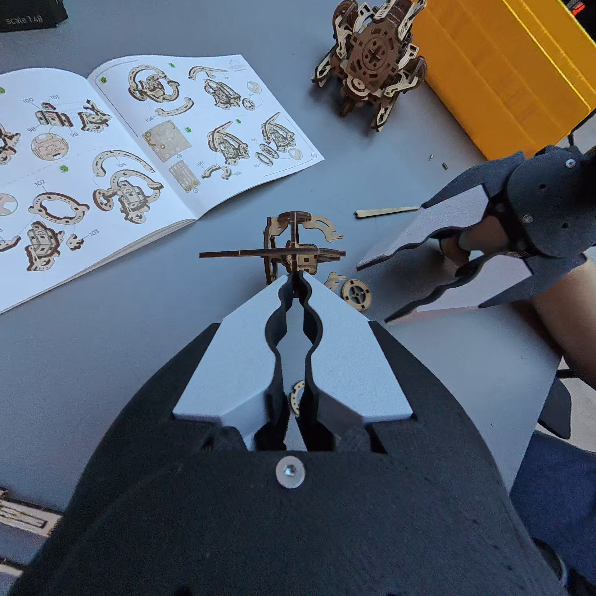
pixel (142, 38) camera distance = 22.5 cm
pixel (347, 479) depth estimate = 4.9 cm
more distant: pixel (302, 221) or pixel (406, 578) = pixel (302, 221)
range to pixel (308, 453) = 5.3 cm
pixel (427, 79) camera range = 37.3 cm
